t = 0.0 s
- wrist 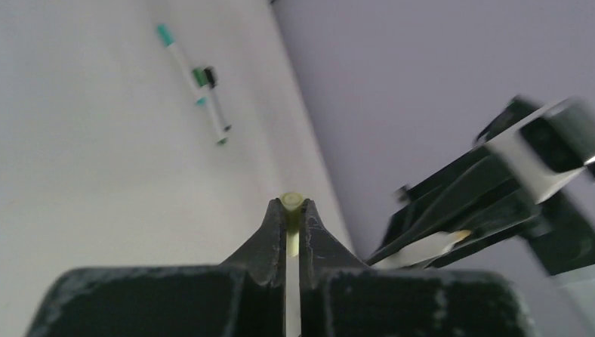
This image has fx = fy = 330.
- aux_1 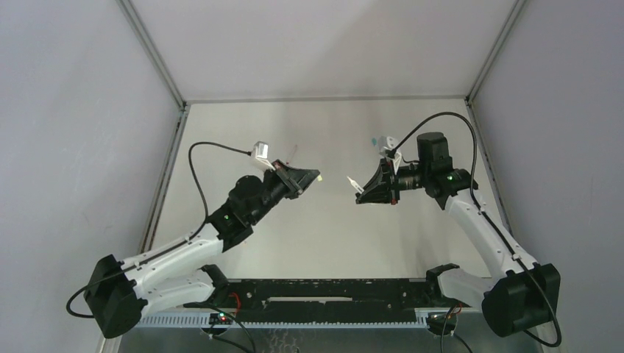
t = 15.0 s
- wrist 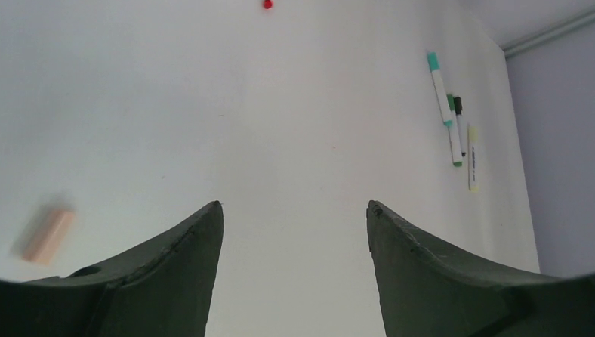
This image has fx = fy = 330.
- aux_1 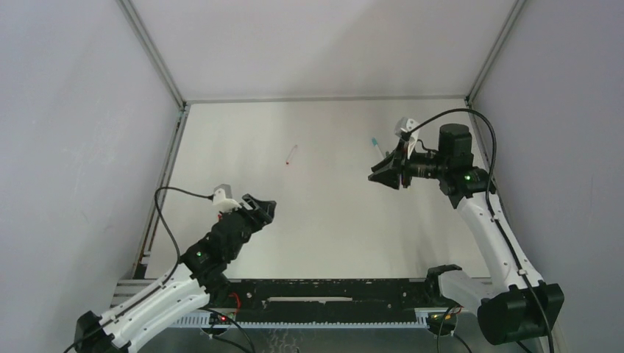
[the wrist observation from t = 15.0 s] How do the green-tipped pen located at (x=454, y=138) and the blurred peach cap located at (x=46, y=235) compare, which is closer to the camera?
blurred peach cap

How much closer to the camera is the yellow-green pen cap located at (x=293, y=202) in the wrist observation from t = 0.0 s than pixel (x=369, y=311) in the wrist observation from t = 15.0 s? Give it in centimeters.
19

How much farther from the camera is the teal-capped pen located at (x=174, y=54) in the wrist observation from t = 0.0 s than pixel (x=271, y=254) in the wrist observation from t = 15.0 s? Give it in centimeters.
20

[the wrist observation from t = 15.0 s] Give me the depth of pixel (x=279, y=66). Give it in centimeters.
32

